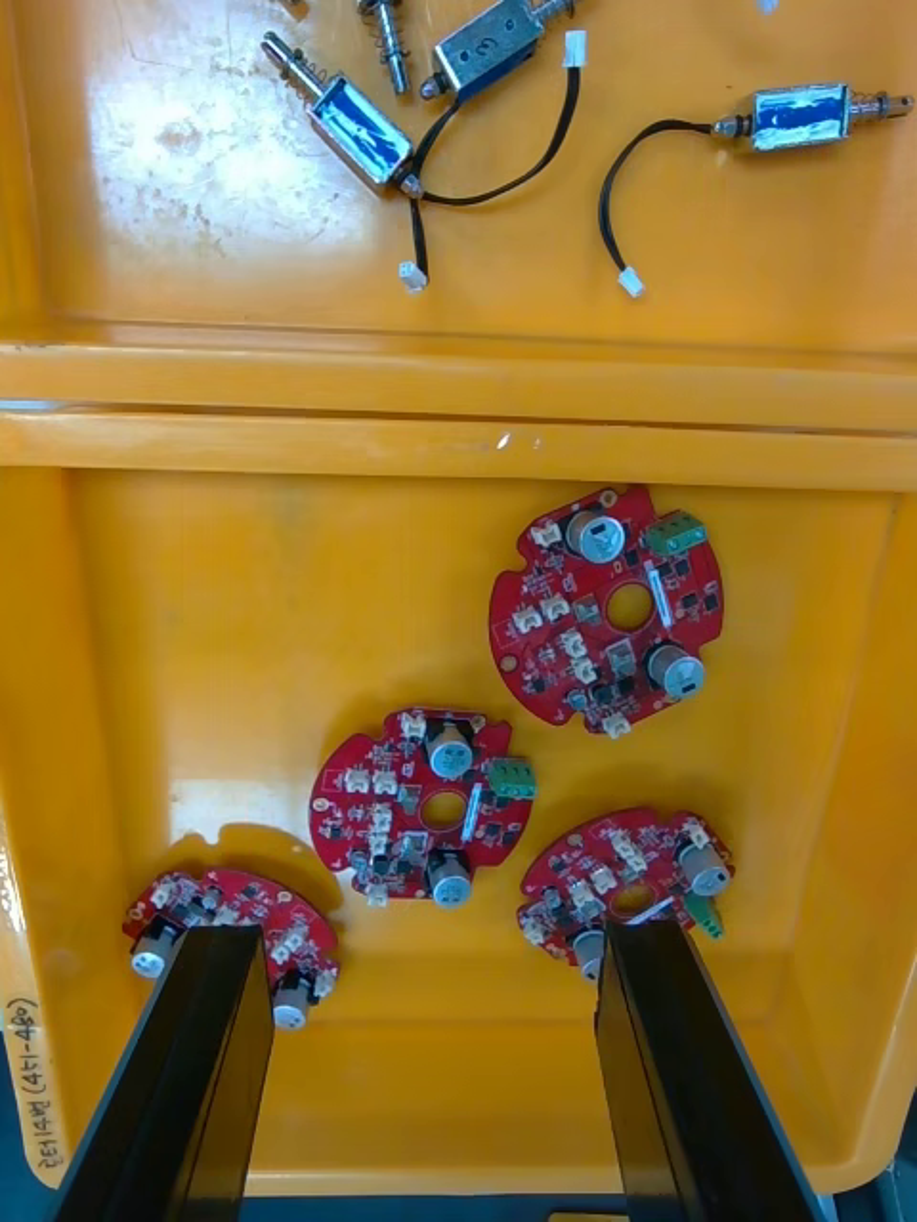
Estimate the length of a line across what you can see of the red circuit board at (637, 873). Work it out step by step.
Actual size ≈ 9.0 cm
Edge pixels: (519, 911), (725, 846)
Size in pixels = √((725 − 519)² + (911 − 846)²) = 216 px
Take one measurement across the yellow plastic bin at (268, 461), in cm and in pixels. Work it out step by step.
Actual size ≈ 36.9 cm
Edge pixels: (458, 212), (458, 1192)
Size in pixels = 1192 − 212 = 980 px
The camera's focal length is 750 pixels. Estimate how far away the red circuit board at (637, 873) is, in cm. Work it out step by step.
Distance from the camera = focal length × actual size / size in pixels = 750 × 9.0 / 216 = 31.2 cm
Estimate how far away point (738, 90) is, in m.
0.231
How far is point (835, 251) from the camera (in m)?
0.247
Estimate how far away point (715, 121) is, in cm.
23.3
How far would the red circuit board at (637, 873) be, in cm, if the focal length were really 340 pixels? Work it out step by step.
Distance from the camera = focal length × actual size / size in pixels = 340 × 9.0 / 216 = 14.2 cm
